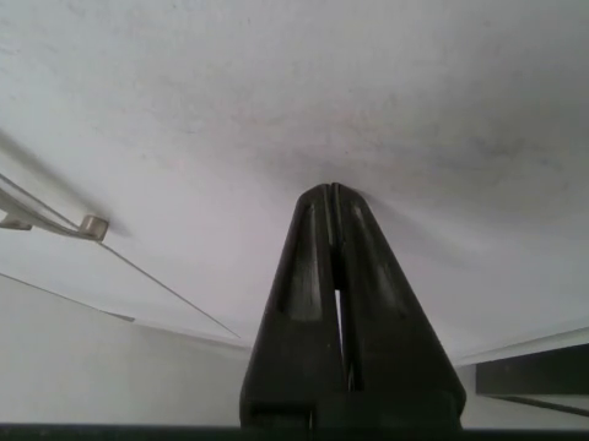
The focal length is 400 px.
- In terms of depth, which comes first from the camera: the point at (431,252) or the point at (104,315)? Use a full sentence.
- Between the point at (431,252) and the point at (104,315), the one that comes first in depth is the point at (431,252).
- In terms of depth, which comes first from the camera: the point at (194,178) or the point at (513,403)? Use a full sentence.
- Between the point at (194,178) and the point at (513,403), the one that comes first in depth is the point at (194,178).
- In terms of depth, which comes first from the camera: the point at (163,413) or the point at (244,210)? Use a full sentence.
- Between the point at (163,413) and the point at (244,210), the one that comes first in depth is the point at (244,210).
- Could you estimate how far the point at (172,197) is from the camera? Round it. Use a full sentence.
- Seen from the camera, the point at (172,197) lies at a depth of 8 in.
